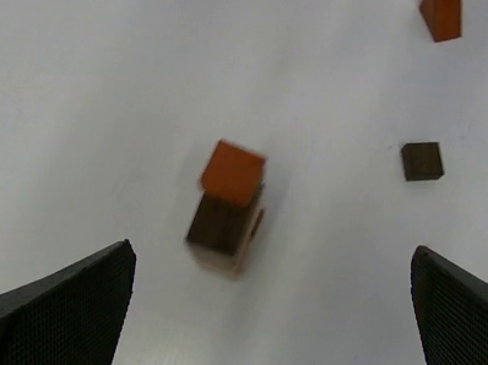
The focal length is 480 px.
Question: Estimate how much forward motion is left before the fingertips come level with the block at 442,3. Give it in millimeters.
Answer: Approx. 337 millimeters

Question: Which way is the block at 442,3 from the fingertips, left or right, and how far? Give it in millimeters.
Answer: 142 millimeters to the right

